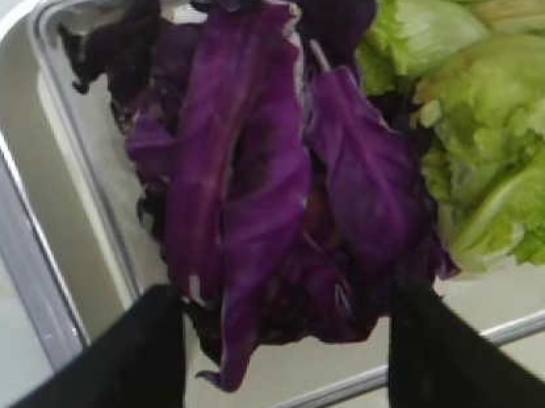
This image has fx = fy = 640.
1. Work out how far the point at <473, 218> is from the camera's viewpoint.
~0.209 metres.
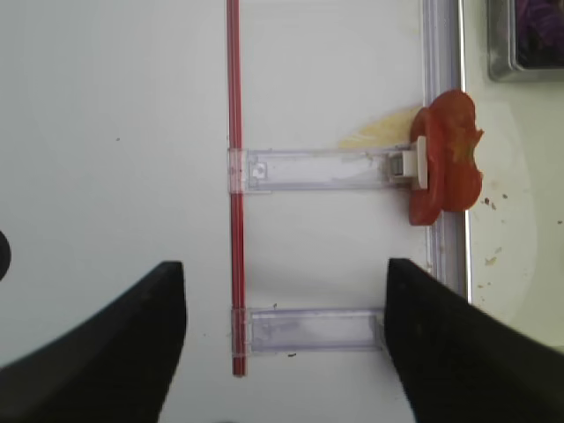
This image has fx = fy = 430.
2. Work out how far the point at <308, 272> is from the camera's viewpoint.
~0.365 metres.
